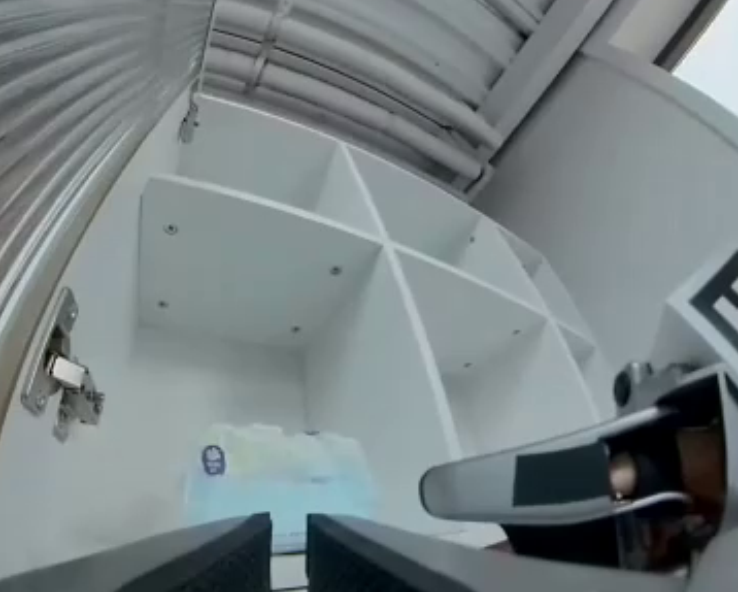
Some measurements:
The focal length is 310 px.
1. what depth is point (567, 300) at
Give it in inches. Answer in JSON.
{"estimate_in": 34.1}
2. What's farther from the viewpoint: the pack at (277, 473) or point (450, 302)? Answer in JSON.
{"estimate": "point (450, 302)"}
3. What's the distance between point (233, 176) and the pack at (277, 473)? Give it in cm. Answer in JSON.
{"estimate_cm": 58.3}
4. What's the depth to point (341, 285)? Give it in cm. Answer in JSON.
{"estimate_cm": 42.3}
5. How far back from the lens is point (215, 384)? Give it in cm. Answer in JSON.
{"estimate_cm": 38.7}
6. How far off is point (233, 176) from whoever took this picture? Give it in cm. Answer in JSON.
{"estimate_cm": 57.9}
